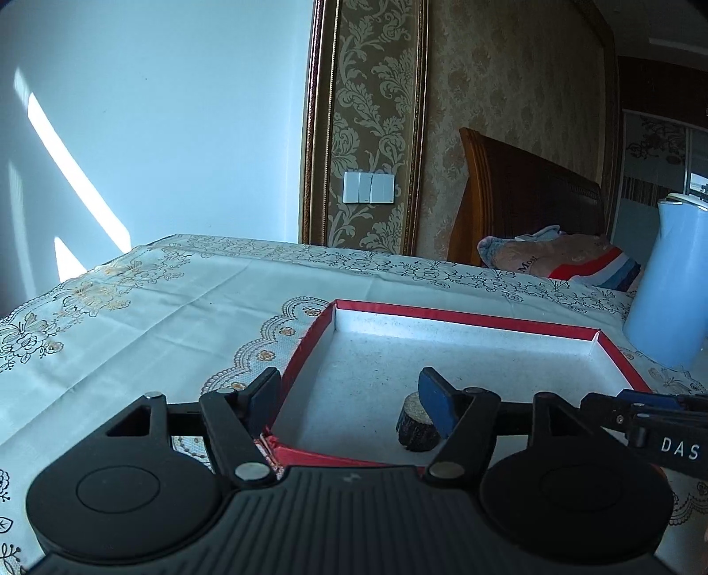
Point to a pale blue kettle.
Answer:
[673,288]

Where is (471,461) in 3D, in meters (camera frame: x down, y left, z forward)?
(0.036, -0.026, 0.062)

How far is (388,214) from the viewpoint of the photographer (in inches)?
39.82

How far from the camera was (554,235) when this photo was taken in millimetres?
1353

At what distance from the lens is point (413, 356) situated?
0.310 m

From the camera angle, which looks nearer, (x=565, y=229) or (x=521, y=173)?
(x=521, y=173)

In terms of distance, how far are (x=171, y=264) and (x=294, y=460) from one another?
45.8 cm

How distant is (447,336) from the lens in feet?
1.091

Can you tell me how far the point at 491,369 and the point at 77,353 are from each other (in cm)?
42.2

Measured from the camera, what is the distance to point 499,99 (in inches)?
45.85

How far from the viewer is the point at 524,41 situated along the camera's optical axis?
1.126 m

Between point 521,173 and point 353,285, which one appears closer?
point 353,285

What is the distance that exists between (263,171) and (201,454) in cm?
76.9

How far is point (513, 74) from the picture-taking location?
1.161 metres

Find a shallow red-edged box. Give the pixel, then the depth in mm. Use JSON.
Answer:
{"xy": [469, 320], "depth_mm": 328}

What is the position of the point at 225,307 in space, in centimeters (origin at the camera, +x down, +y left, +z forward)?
(1.5, 15.1, 38.2)

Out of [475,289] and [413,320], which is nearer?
[413,320]

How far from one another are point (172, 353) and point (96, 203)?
0.654 meters

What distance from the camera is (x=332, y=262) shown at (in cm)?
56.0

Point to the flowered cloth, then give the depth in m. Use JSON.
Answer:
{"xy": [177, 301], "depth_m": 0.383}
